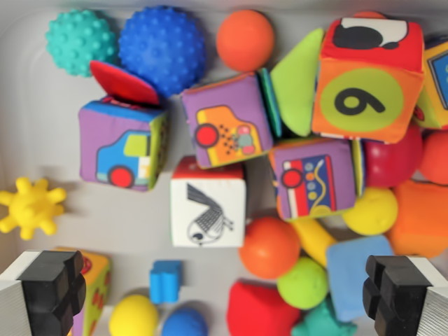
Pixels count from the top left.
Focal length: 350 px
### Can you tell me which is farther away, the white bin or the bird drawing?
white bin

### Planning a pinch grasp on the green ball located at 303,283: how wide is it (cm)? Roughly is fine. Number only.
6

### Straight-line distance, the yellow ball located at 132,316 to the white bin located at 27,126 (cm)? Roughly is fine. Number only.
26

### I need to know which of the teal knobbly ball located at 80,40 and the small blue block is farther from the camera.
small blue block

